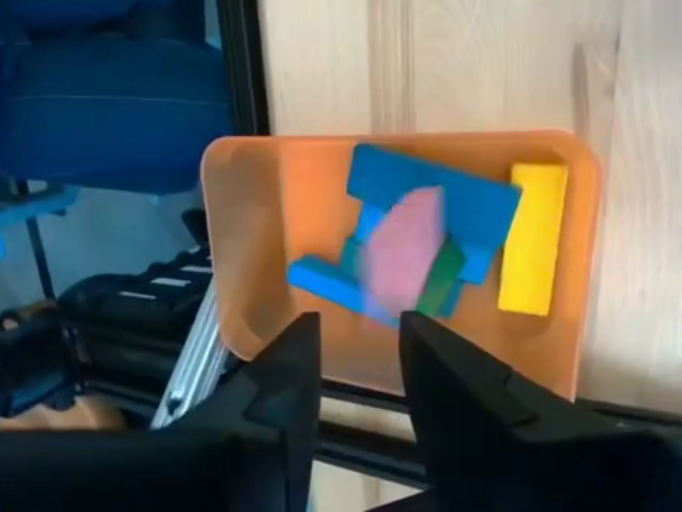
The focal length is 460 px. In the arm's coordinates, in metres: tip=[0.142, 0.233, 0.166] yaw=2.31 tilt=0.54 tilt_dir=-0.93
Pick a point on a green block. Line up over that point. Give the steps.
Green block: pixel (448, 263)
Going straight down, the gripper lands at: (491, 215)
Error right in the image ≈ -0.017 m
Error up in the image ≈ -0.024 m
Image right, in the arm's axes = (cos(yaw), sin(yaw)) = (cos(2.31), sin(2.31)) = (-0.674, 0.739)
Image up, in the arm's axes = (-sin(yaw), cos(yaw)) = (-0.739, -0.674)
Move = error right × image right + error up × image up = -0.017 × (-0.674, 0.739) + (-0.024) × (-0.739, -0.674) = (0.029, 0.004) m
New position = tip + move = (0.142, 0.233) + (0.029, 0.004) = (0.171, 0.237) m
Length of the move = √(0.029² + 0.004²) = 0.029 m
Lined up before moving (within 0.02 m)? 0.029 ≥ 0.02, so no
